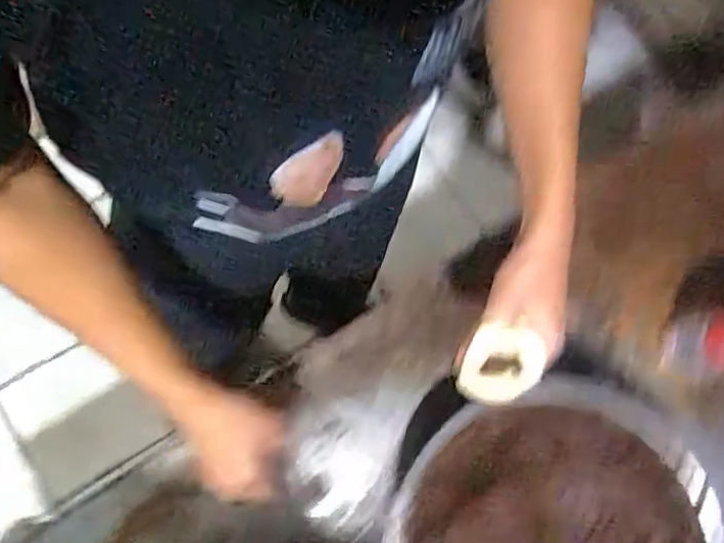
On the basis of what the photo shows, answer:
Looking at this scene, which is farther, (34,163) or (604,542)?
(604,542)

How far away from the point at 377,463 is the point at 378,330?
168mm

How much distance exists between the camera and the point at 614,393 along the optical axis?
82.2 cm

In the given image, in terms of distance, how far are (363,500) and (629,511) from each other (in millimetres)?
298

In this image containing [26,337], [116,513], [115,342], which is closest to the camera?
[115,342]

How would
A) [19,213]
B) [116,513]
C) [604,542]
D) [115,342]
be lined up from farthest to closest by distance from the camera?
[116,513] > [604,542] > [115,342] > [19,213]

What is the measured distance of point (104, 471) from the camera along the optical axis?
4.715ft

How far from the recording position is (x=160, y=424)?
1480 mm

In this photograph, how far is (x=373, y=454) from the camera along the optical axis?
781 mm

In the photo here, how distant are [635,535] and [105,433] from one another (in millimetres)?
1176

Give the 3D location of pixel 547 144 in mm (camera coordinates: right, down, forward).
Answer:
(156, -106, 529)

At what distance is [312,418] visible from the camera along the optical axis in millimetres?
801

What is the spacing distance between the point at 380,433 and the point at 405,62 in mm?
505

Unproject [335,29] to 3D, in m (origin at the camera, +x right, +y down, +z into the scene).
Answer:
(-0.017, -0.161, 0.423)

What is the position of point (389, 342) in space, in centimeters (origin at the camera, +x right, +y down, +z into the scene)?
(3.6, 9.2, 83.0)

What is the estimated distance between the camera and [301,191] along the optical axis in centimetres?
48.0

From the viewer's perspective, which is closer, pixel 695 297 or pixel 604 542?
pixel 604 542

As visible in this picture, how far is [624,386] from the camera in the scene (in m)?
0.824

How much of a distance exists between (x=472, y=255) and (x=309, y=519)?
390mm

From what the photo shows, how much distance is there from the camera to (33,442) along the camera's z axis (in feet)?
4.773

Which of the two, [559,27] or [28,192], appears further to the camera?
[559,27]

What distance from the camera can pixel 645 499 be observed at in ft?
2.261

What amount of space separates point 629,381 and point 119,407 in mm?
1127
